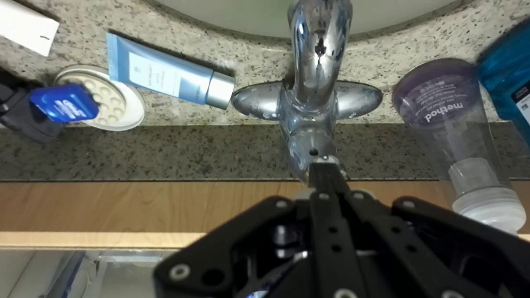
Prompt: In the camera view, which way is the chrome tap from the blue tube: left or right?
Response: right

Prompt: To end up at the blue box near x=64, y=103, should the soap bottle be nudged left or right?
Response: left

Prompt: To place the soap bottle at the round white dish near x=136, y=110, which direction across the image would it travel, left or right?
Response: left

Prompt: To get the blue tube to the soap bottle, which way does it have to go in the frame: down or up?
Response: down

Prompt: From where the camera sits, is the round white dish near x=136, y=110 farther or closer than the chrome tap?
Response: farther

